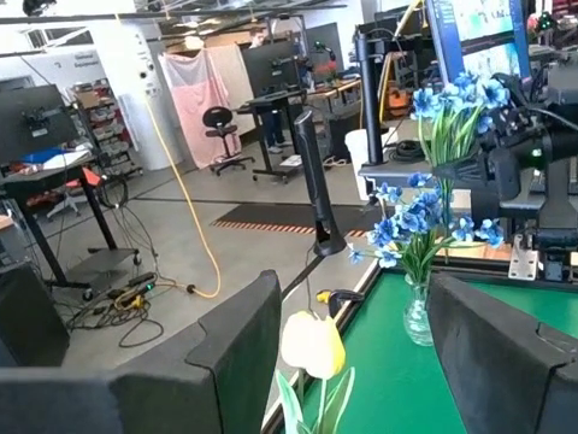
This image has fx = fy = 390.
left shift needed to align gripper with the yellow flower?
[A] Yes
[B] No
A
Determine the axial distance between the fingertips and the yellow flower.
[A] 167 millimeters
[B] 364 millimeters
A
up/down in my cam frame to face the yellow flower
[A] down
[B] up
A
